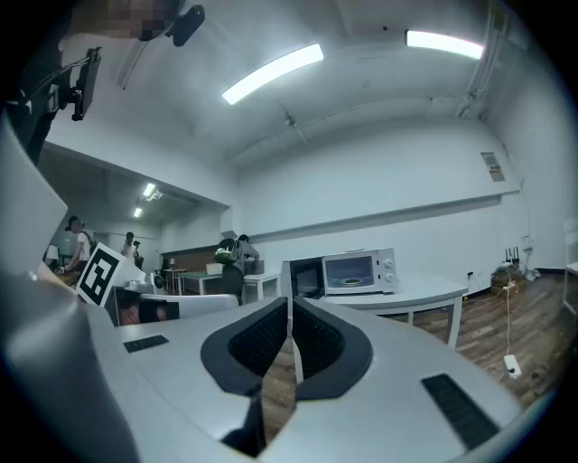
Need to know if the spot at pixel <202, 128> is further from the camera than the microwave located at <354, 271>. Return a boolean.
true

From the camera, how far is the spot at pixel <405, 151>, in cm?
148.9

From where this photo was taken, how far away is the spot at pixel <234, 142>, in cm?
223.3

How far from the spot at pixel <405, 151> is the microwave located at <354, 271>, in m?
2.003

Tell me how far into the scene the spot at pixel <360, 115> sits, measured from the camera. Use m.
1.661

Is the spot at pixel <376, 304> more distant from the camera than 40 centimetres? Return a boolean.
true

